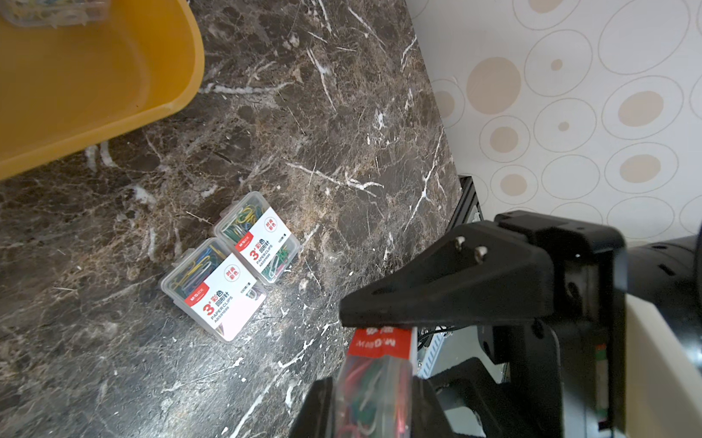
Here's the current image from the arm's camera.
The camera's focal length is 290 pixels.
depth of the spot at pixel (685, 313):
10 cm
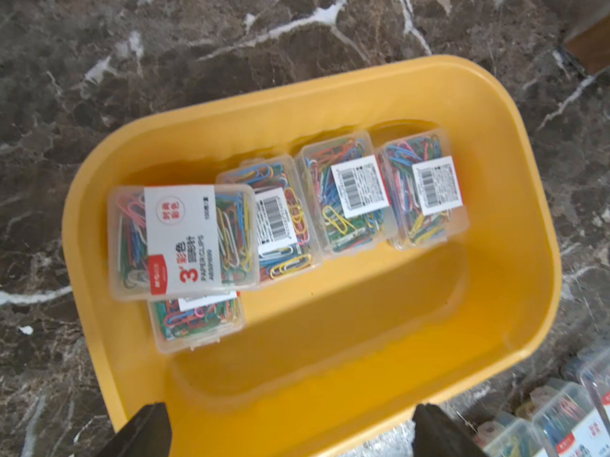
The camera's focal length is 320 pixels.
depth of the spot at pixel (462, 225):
22 cm
